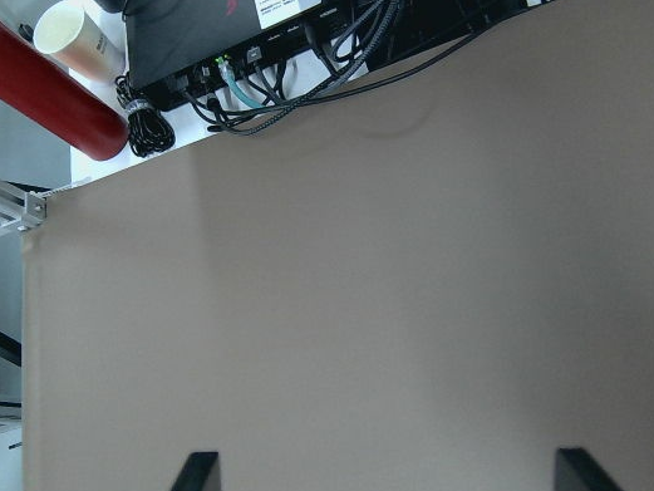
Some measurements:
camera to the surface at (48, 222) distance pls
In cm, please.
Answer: About 58.3 centimetres from the camera.
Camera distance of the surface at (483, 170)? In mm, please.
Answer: Somewhere near 430 millimetres.
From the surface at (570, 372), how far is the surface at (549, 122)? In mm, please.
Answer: They're about 181 millimetres apart.
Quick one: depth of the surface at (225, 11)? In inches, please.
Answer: Estimated at 22.4 inches.
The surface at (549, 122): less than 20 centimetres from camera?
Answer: no
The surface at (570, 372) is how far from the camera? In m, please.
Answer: Roughly 0.365 metres.
